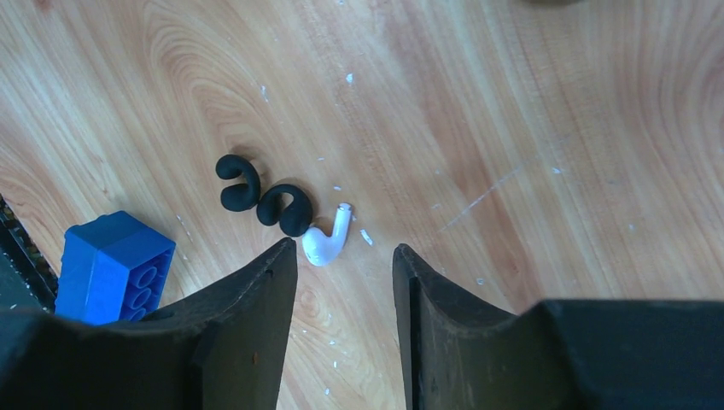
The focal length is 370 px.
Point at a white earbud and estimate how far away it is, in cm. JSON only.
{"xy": [320, 245], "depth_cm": 16.7}
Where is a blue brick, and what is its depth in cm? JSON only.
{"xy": [116, 252], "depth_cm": 18.0}
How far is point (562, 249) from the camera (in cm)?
14.8
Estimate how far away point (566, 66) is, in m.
0.129
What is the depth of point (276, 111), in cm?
16.3
